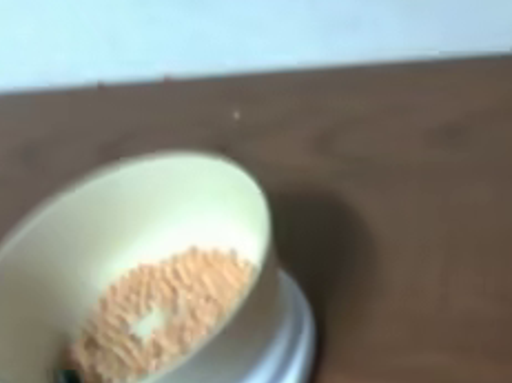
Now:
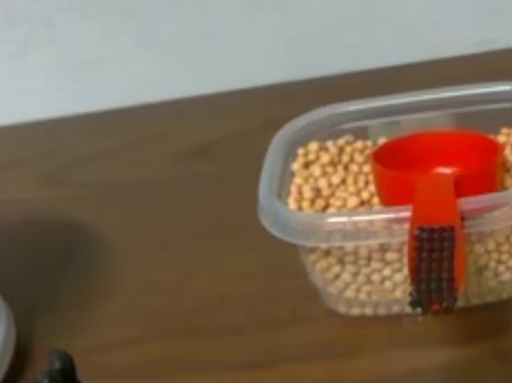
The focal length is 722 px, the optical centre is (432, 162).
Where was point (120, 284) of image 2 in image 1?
[389, 280]
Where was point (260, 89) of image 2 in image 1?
[498, 56]
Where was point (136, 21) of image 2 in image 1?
out of view
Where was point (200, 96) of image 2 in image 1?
[441, 57]
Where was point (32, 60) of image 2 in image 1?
[294, 18]
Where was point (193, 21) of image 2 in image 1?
out of view
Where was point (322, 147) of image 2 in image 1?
out of view
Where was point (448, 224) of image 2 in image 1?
out of view
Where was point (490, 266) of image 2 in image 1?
out of view
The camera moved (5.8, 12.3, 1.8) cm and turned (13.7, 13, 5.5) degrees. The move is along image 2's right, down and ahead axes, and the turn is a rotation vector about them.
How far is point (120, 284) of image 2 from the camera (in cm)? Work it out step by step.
In image 1: (389, 280)
Lens distortion: small
Without the rotation = (389, 280) rotated by (-13.7, -13, -5.5) degrees = (231, 490)
Shift in y = 490 - 284 = 206 px
Pixels from centre = 490 - 162 = 328 px
Depth = (focal length * move down - pixels from centre * move ahead) / shift = (722 * 12.3 - 328 * 1.8) / 206 = (8880.6 - 590.4) / 206 = 8290.2 / 206 = 40.2 cm
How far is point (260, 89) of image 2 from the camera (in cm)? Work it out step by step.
In image 1: (498, 56)
Lens distortion: small
Without the rotation = (498, 56) rotated by (-13.7, -13, -5.5) degrees = (331, 232)
Shift in y = 232 - 89 = 143 px
Pixels from centre = 232 - 162 = 70 px
Depth = (focal length * move down - pixels from centre * move ahead) / shift = (722 * 12.3 - 70 * 1.8) / 143 = (8880.6 - 126) / 143 = 8754.6 / 143 = 61.2 cm
